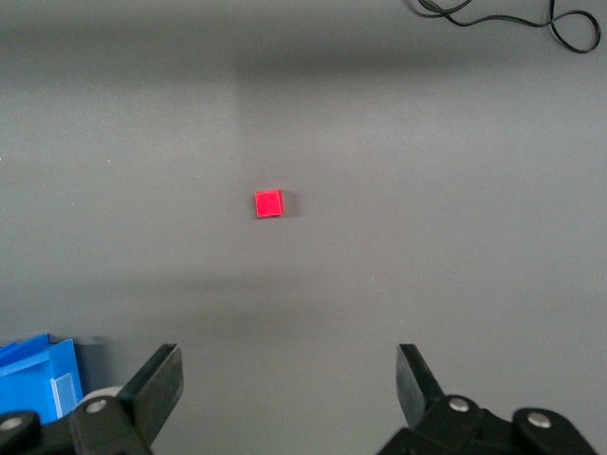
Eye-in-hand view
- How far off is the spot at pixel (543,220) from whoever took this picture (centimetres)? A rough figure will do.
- 56 centimeters
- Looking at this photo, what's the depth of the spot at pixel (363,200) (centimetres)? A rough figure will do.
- 57 centimeters
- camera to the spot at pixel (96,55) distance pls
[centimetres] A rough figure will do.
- 55 centimeters
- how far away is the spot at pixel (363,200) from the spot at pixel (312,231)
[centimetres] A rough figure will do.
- 9 centimeters
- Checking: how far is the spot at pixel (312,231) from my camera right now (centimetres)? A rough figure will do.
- 58 centimeters
